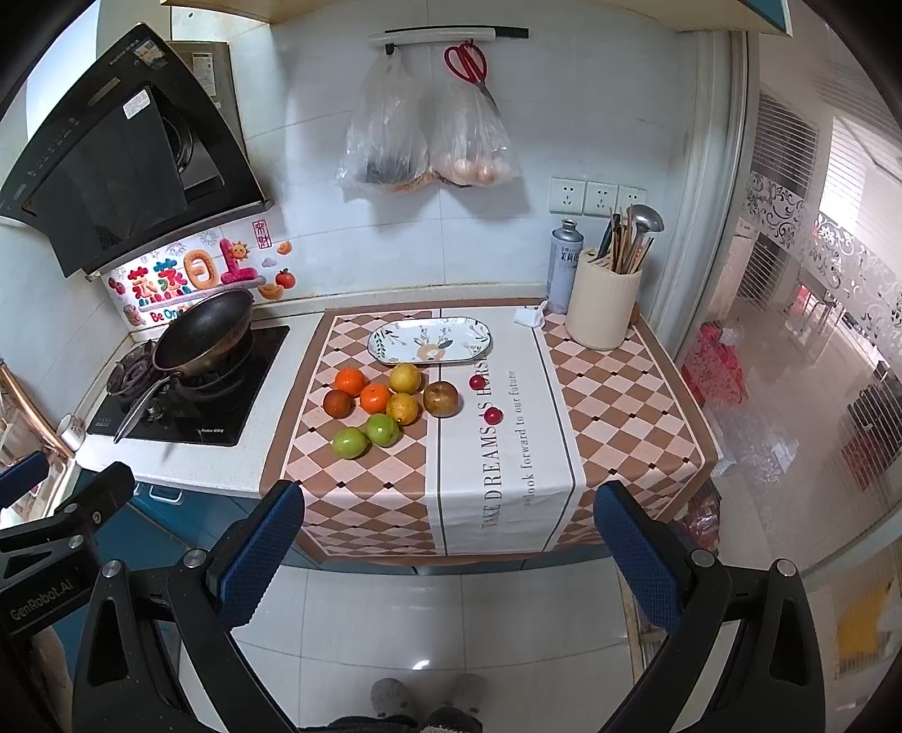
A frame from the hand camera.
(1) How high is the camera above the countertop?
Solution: 51.0cm
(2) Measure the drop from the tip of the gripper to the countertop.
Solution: 39.2cm
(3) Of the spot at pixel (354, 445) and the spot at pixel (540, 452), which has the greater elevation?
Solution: The spot at pixel (354, 445)
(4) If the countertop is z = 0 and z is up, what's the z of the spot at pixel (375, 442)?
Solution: 1.8cm
